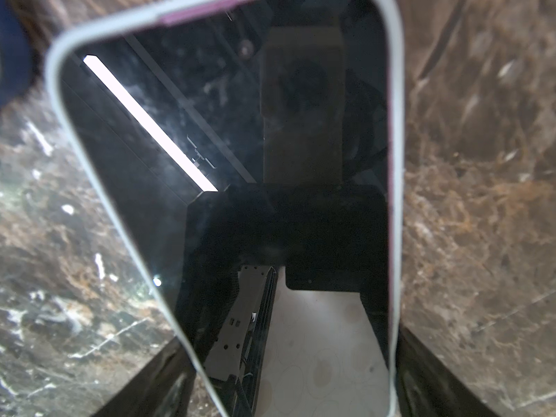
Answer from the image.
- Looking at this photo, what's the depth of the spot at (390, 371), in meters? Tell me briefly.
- In camera coordinates, the spot at (390, 371) has a depth of 0.092 m.
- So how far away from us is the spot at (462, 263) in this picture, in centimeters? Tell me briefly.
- In camera coordinates, the spot at (462, 263) has a depth of 7.6 cm.
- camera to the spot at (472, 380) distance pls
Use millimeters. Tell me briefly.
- The estimated depth of the spot at (472, 380) from the camera is 102 mm.
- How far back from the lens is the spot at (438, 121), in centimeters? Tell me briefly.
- The spot at (438, 121) sits 5.9 cm from the camera.
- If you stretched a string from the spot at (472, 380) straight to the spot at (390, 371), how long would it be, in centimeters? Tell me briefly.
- The spot at (390, 371) lies at a distance from the spot at (472, 380) of about 4.7 cm.
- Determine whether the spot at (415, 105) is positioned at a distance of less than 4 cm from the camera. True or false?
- False.
